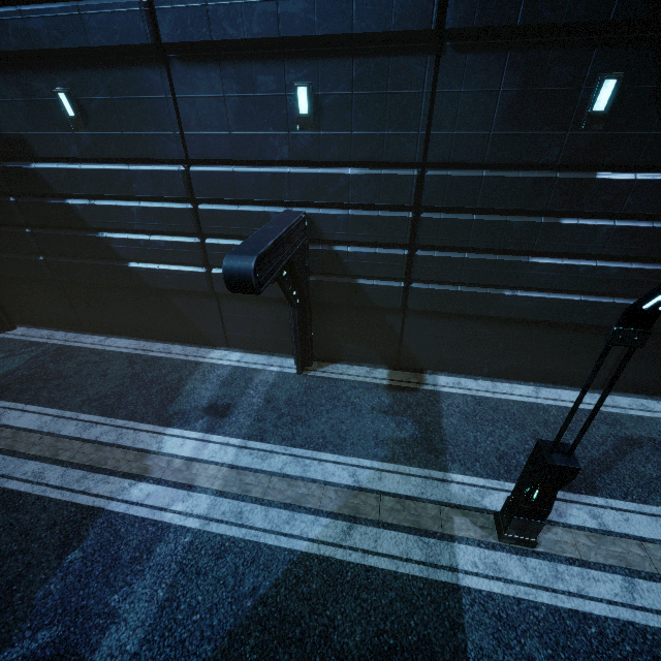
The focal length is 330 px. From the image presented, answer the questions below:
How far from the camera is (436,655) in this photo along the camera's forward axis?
5.08m

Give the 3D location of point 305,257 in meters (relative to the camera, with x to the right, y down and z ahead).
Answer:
(-0.67, -1.93, 8.78)

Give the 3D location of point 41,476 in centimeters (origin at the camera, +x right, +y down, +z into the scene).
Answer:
(-671, 340, 768)

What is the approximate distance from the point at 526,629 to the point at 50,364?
14444 millimetres

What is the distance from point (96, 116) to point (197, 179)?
9.75 feet

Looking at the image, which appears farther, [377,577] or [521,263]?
[521,263]

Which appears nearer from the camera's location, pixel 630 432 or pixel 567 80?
pixel 567 80

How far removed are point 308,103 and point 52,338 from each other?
41.1ft

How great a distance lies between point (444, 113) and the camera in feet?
23.2

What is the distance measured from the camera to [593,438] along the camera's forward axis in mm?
8469

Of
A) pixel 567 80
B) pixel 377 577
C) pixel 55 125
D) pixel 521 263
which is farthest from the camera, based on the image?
pixel 55 125

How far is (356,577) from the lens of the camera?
595 cm

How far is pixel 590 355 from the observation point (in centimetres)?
939

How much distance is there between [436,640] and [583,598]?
2712 millimetres

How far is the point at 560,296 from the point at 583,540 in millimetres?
5445

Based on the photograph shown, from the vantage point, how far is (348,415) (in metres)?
9.17

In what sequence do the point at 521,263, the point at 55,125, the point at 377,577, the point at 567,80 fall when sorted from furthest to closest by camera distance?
the point at 55,125 > the point at 521,263 > the point at 567,80 > the point at 377,577

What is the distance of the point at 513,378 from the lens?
404 inches

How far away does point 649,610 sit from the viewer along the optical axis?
5.52 metres

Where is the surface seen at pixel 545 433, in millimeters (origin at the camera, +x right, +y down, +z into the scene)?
(5615, 2679, 8617)

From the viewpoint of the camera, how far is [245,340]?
1155cm

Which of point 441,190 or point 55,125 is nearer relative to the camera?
point 441,190

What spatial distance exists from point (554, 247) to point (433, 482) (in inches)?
245
